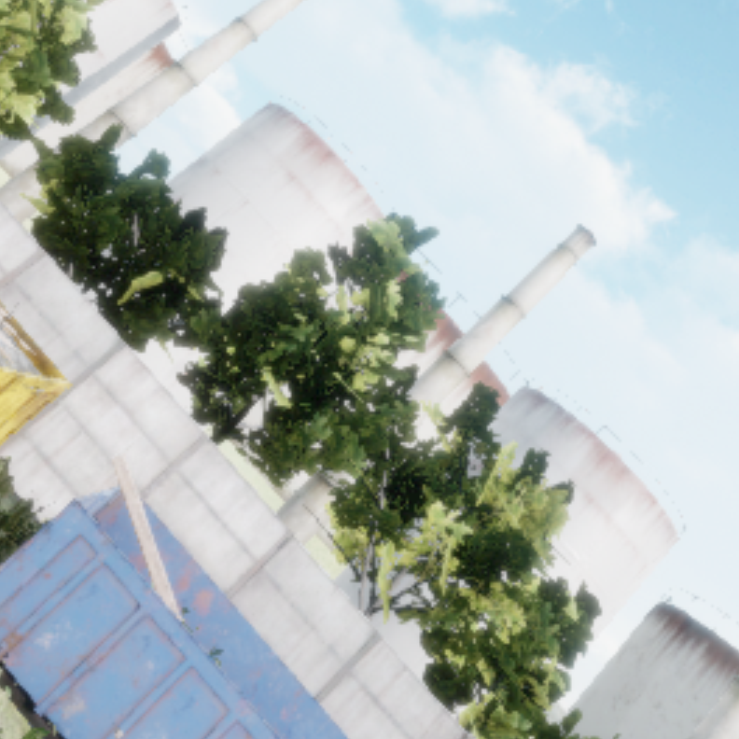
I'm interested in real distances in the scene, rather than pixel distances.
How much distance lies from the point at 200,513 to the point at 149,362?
31072 mm

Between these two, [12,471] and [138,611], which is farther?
[12,471]

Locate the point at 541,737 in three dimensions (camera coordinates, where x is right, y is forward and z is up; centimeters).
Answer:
(515, 2854, -1016)

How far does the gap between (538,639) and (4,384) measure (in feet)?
51.4

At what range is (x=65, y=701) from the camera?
47.8 ft

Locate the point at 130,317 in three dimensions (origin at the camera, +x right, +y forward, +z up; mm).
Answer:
(-6242, 24698, 1617)

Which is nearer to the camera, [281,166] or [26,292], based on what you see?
[26,292]

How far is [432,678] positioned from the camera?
29.9 metres

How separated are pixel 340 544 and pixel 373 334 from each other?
5.81 m

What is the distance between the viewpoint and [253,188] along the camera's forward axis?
52.1m

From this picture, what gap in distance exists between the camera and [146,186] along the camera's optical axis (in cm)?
2640

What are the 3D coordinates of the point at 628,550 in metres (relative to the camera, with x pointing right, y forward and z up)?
(14.87, 53.11, -9.65)

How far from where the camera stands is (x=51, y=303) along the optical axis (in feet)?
71.3

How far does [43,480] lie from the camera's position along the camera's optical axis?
21.5 m

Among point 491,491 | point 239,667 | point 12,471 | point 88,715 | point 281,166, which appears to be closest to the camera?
point 88,715

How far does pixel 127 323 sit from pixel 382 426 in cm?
745

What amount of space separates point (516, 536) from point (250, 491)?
628 cm

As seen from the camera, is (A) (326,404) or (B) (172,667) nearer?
(B) (172,667)

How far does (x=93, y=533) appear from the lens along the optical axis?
48.1 ft

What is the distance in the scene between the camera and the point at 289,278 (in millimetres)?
25634

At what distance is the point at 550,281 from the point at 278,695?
37665 mm

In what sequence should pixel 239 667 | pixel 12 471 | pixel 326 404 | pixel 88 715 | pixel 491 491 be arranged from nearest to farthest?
pixel 88 715
pixel 239 667
pixel 12 471
pixel 326 404
pixel 491 491

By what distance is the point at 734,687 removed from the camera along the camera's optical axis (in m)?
54.6
